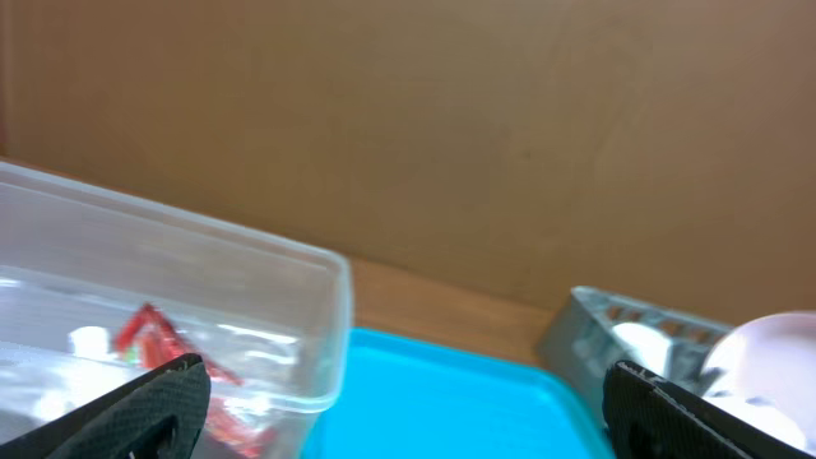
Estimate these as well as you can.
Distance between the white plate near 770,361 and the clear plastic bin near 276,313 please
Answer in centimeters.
59.3 cm

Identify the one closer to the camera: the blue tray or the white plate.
the blue tray

